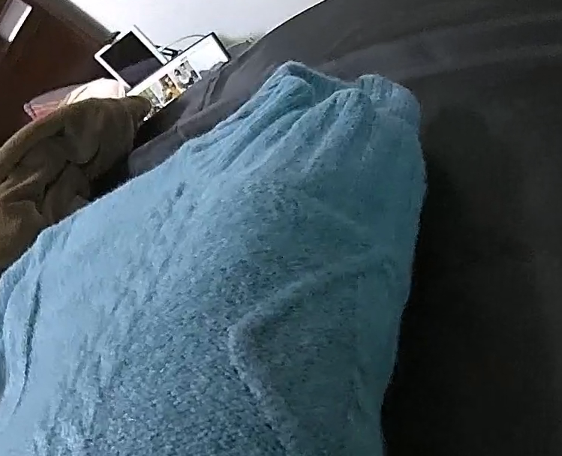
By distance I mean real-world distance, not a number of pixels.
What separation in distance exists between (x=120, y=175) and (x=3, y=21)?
116.5cm

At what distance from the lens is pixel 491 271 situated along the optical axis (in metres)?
0.126

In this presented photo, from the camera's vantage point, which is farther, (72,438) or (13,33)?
(13,33)

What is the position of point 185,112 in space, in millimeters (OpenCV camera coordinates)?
(-79, -104, 394)

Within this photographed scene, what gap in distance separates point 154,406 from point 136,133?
406 mm

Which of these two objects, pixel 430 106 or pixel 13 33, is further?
pixel 13 33

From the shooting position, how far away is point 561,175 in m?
0.130

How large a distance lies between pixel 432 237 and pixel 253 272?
0.254 ft

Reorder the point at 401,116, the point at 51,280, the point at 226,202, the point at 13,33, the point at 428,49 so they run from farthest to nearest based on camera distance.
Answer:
the point at 13,33 → the point at 428,49 → the point at 51,280 → the point at 401,116 → the point at 226,202

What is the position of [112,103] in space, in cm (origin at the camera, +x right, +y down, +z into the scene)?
(-15.1, -12.5, 40.9)

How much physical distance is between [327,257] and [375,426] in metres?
0.036

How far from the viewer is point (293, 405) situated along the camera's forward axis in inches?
3.10

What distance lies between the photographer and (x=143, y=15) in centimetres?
106.5

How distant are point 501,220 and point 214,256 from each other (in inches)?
3.61

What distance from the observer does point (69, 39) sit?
1.147 m

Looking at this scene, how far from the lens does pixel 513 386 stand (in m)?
0.100

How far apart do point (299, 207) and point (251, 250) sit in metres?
0.015

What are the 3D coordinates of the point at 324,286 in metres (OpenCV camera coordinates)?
(0.009, 0.012, 0.094)

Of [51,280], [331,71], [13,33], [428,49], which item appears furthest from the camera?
[13,33]

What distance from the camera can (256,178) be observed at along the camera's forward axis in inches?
4.35

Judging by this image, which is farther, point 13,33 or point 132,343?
point 13,33

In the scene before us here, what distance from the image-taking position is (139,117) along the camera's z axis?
0.441 m

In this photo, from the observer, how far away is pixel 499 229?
13.3 cm
